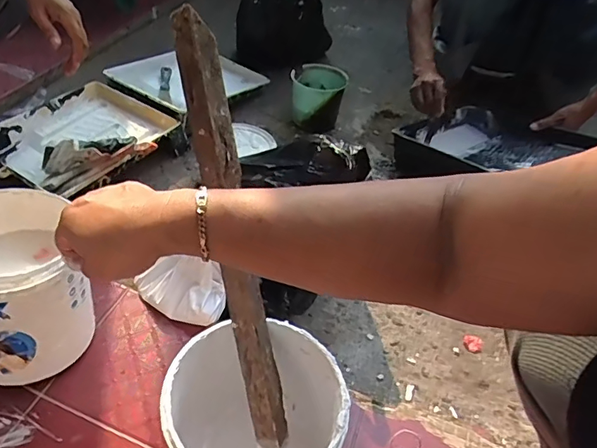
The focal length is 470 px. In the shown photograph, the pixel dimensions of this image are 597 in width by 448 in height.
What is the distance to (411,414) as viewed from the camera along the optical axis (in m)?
0.658

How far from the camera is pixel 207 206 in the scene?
1.094ft

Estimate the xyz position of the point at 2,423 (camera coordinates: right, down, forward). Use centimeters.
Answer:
(-37.0, 24.9, 57.0)

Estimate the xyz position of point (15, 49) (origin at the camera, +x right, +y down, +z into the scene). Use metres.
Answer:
(-0.693, -0.429, 1.115)

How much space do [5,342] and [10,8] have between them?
2.159ft

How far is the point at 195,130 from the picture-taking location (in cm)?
47.2

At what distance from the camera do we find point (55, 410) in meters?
0.590

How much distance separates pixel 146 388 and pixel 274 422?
213 millimetres

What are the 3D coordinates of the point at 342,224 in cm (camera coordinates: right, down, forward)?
(3.0, 0.1, 33.2)

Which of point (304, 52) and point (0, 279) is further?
point (304, 52)

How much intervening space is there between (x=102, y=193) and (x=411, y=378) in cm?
55.5

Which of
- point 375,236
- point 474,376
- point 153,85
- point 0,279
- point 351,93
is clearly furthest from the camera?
point 351,93

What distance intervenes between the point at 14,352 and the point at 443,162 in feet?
2.727

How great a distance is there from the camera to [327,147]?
77.1 centimetres

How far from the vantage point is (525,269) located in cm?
28.0

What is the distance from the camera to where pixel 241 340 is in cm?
50.5

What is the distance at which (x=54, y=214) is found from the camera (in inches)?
24.73

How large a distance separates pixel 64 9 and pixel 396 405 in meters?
0.782

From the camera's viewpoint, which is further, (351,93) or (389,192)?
(351,93)

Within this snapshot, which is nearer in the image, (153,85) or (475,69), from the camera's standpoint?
(153,85)

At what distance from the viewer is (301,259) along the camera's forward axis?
347mm

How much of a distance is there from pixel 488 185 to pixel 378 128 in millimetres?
945

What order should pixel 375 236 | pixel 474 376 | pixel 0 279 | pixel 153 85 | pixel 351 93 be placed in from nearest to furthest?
pixel 375 236
pixel 0 279
pixel 474 376
pixel 153 85
pixel 351 93
